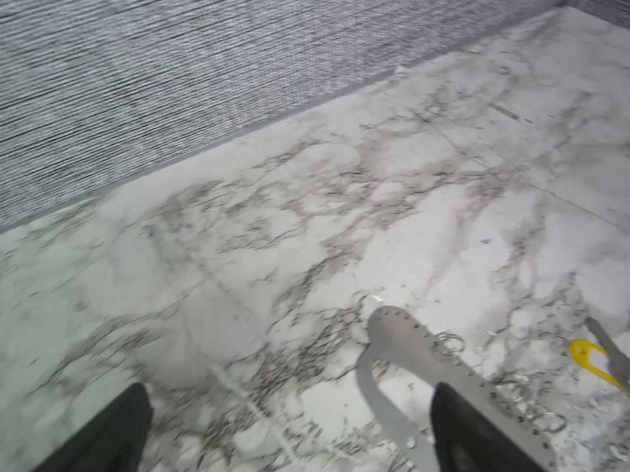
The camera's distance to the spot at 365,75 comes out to 485 mm.
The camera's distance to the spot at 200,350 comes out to 265 mm.
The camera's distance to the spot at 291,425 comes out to 237 mm.
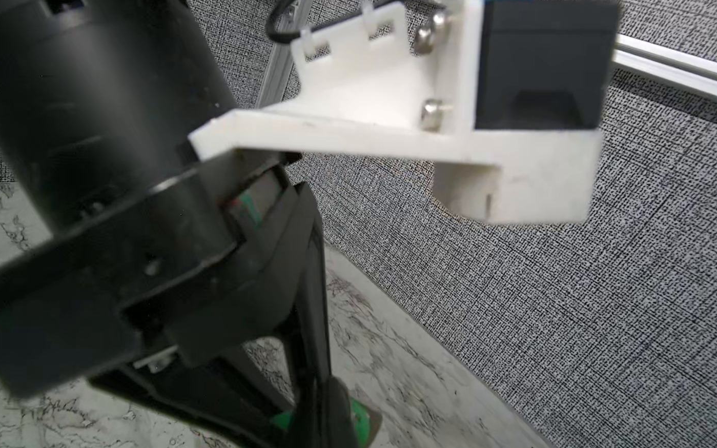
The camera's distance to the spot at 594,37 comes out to 75 mm.
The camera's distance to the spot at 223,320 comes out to 55 mm.
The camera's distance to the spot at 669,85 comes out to 451 mm.
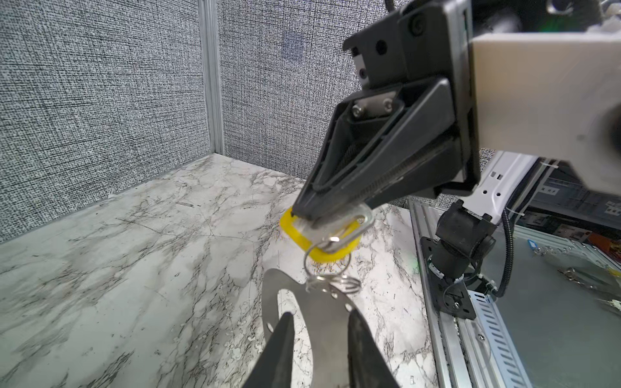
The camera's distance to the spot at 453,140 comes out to 103 mm.
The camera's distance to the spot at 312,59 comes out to 647 mm.
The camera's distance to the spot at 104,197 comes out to 515 mm.
